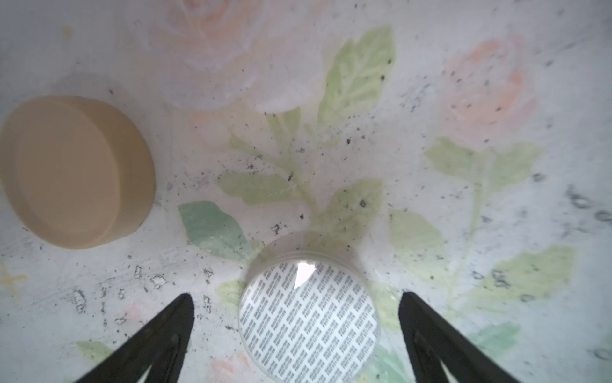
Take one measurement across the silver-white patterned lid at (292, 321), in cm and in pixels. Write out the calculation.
Physical size: about 8.2 cm
Edges: (238, 321), (378, 321)
Size in the image = 378 - 238 = 140 px
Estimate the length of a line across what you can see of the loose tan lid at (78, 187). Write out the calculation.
Physical size: about 8.1 cm
Edges: (78, 96), (78, 249)
Size in the image = 249 - 96 = 153 px
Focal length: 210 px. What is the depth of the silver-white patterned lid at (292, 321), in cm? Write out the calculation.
Depth = focal length * physical size / size in the image = 210 * 8.2 / 140 = 12.3 cm
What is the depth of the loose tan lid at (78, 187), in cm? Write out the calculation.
Depth = focal length * physical size / size in the image = 210 * 8.1 / 153 = 11.1 cm
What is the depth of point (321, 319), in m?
0.126
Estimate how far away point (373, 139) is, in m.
0.111
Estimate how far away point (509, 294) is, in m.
0.116
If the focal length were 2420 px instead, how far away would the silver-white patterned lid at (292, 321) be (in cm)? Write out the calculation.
Depth = focal length * physical size / size in the image = 2420 * 8.2 / 140 = 141.7 cm
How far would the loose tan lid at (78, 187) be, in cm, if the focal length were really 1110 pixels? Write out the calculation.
Depth = focal length * physical size / size in the image = 1110 * 8.1 / 153 = 58.8 cm
